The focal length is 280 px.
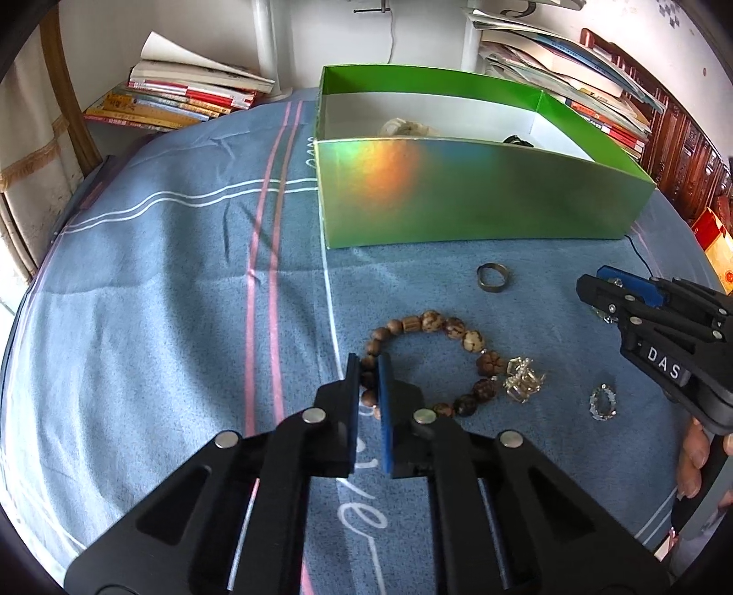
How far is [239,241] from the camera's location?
174mm

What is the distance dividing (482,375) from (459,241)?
0.288ft

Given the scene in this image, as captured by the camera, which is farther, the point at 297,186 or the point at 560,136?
the point at 560,136

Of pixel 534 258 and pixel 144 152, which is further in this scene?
pixel 144 152

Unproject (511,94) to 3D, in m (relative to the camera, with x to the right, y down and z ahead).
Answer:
(0.175, -0.237, 0.243)

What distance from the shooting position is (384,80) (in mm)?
235

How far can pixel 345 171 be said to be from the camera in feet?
0.401

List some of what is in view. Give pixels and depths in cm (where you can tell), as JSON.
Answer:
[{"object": "small crystal pendant", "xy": [603, 402]}, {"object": "silver charm", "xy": [522, 379], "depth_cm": 11.0}, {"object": "dark ring", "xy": [493, 277]}, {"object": "brown wooden bead bracelet", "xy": [458, 327]}]

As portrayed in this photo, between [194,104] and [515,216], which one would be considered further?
[194,104]

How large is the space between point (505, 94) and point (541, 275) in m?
0.245

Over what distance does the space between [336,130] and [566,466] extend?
0.340 metres

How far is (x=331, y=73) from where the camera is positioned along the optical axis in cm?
22.3

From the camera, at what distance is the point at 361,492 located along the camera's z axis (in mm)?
95

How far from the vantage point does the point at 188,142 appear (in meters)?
0.278

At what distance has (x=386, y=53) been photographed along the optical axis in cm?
38.0

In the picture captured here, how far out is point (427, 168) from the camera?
0.124m

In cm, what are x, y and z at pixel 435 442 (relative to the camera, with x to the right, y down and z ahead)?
(1.9, 4.1, 6.6)

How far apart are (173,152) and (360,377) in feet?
1.179
